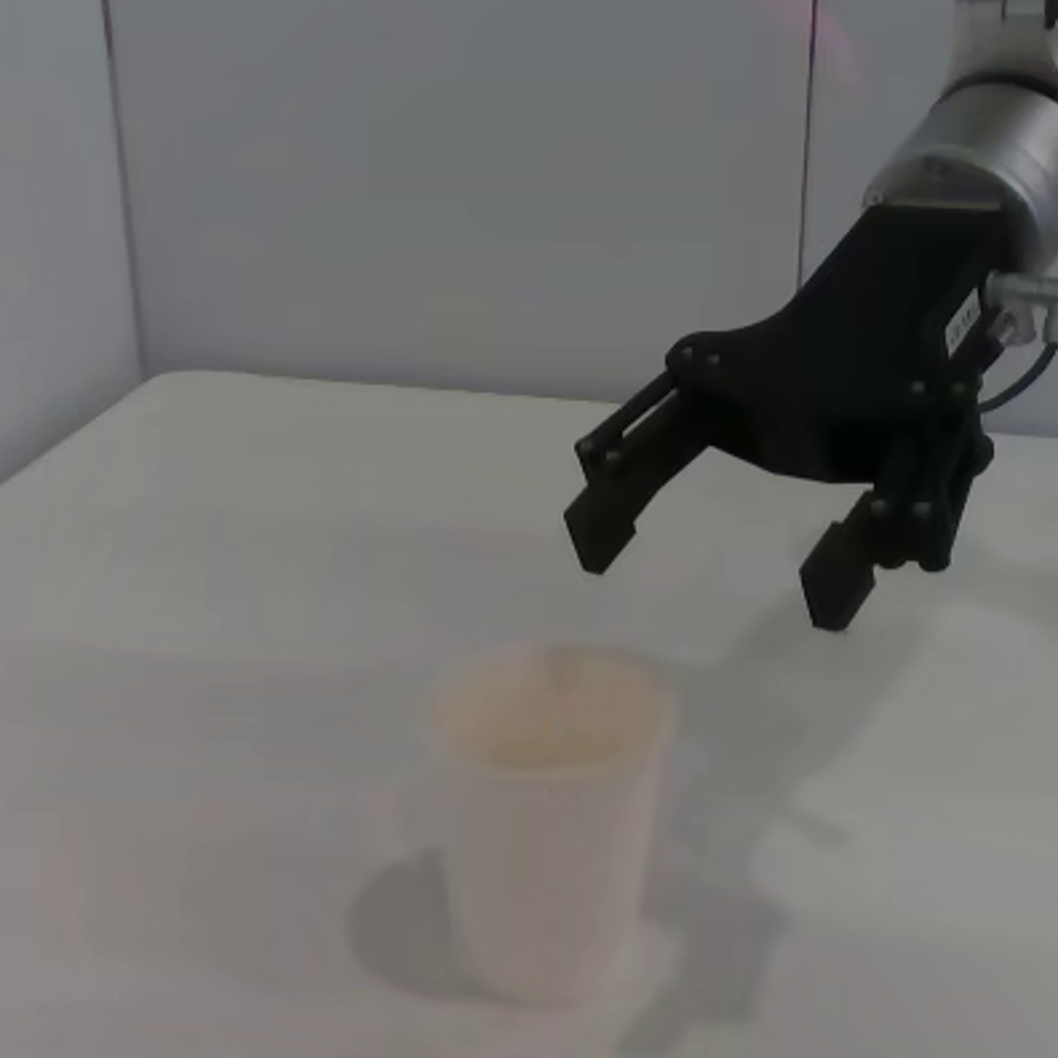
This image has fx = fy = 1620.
<question>Can u tell how long the cup near column 546, row 832 is
Round it.</question>
<answer>approximately 0.10m</answer>
<question>For this image, determine the depth of the cup near column 546, row 832. Round it.</question>
<answer>approximately 0.43m</answer>
<question>Tell me the width of the cup near column 546, row 832 in the real world. Round it.</question>
<answer>approximately 0.06m</answer>
